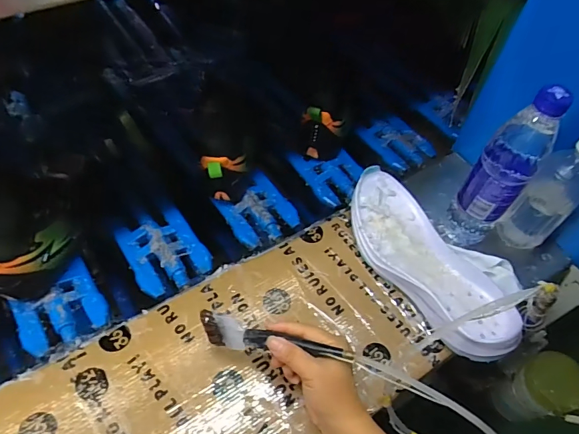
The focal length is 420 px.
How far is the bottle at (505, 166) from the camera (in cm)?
48.9
